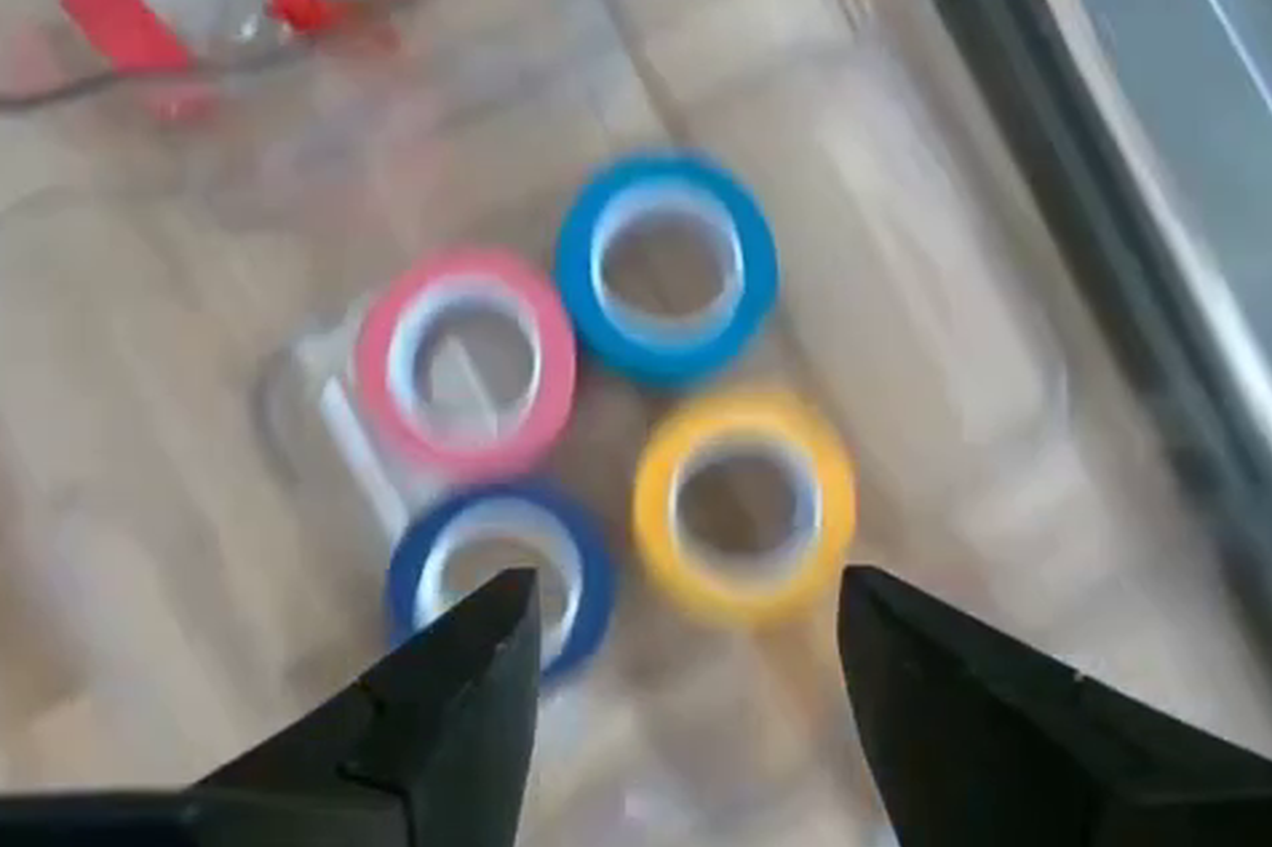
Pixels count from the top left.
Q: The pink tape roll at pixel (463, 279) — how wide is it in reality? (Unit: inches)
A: 2.4
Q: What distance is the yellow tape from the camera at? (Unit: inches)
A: 9.3
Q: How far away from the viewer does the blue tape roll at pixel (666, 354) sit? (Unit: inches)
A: 9.4
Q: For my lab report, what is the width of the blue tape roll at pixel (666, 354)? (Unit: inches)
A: 2.4
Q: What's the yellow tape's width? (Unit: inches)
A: 2.4
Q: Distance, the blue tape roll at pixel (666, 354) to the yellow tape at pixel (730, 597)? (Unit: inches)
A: 2.7
